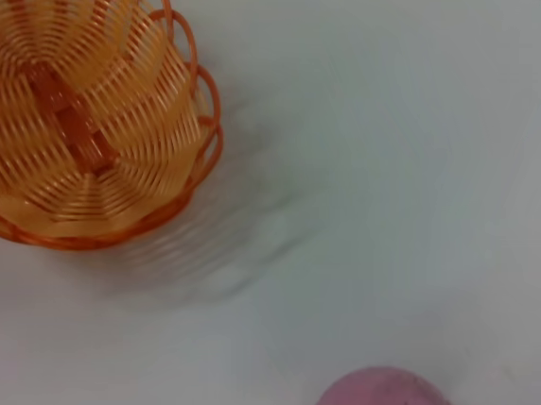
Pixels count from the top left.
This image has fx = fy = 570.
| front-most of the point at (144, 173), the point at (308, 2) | the point at (144, 173) |
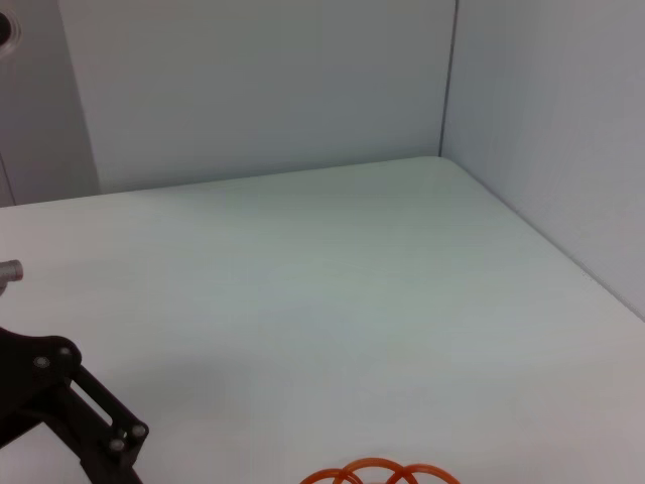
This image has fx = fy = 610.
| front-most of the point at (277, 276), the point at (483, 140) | the point at (277, 276) |
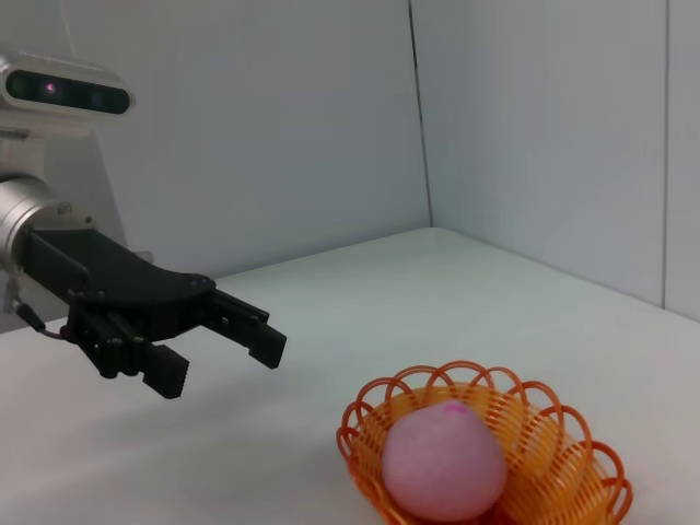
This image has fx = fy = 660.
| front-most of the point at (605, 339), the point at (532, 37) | the point at (605, 339) |
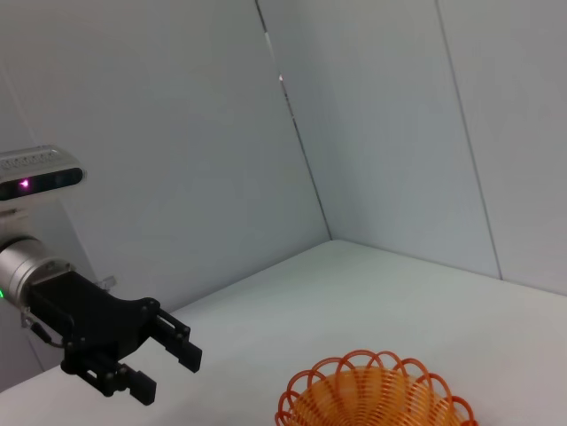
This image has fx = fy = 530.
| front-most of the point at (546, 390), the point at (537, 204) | the point at (546, 390) |
